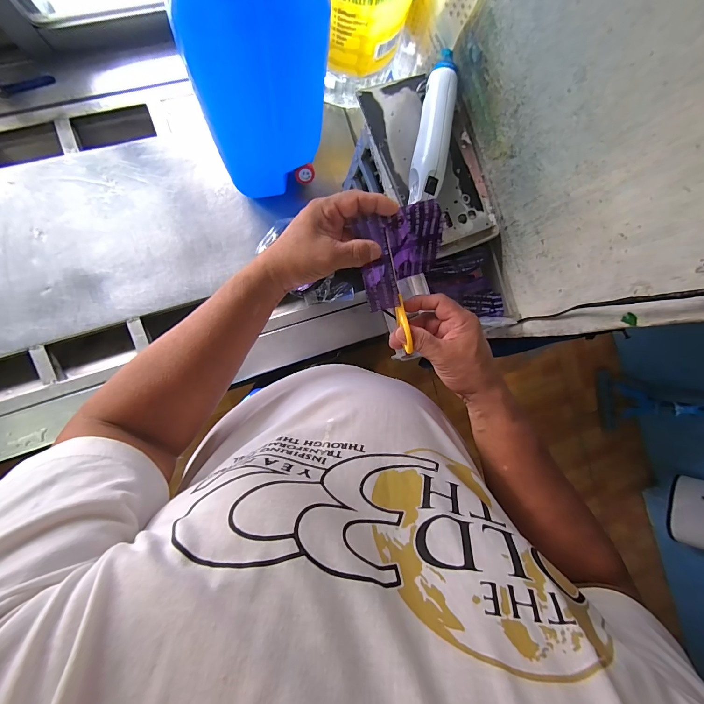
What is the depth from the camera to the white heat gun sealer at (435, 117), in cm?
44.4
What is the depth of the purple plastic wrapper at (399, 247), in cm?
36.8
